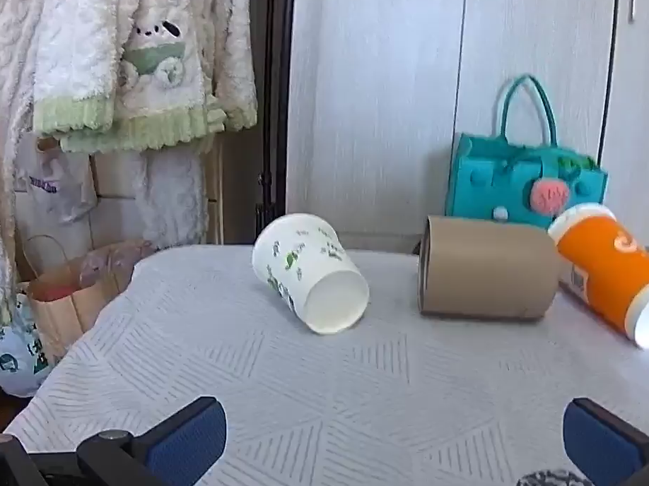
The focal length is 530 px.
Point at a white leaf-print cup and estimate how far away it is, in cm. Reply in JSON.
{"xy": [302, 259], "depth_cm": 36.8}
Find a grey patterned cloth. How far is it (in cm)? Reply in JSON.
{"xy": [404, 428], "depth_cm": 28.6}
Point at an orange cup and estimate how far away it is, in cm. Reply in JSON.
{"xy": [608, 268], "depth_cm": 41.1}
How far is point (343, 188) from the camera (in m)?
1.109
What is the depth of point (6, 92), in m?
0.677
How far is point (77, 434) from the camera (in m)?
0.242
